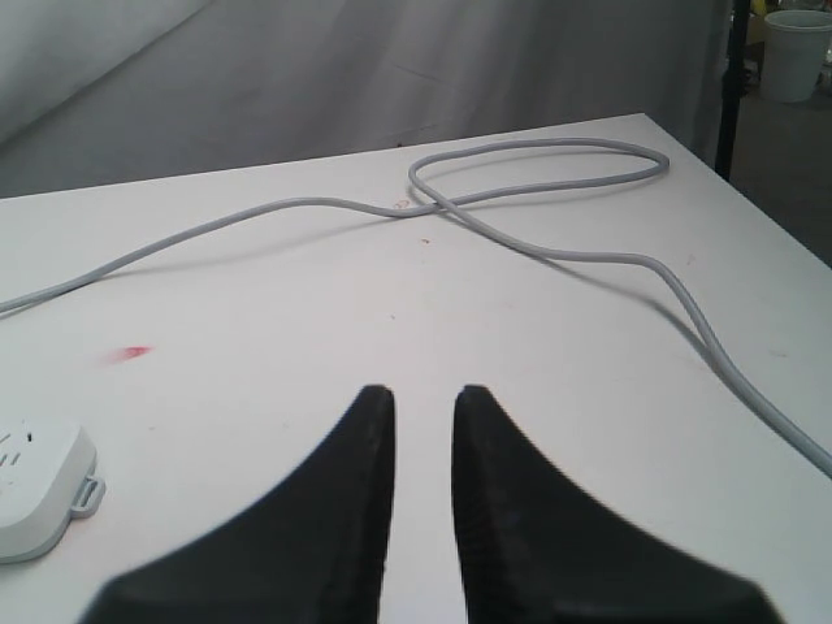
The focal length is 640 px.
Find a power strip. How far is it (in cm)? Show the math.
Pixel: (50, 486)
Endpoints: (52, 420), (52, 546)
Span in the image = 546 - 420 = 126 px
Real span: about 6.1 cm
Distance from the camera = focal length * real span / span in the image = 640 * 6.1 / 126 = 31.0 cm
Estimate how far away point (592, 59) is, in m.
0.960
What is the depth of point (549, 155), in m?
0.612
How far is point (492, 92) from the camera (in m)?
0.967
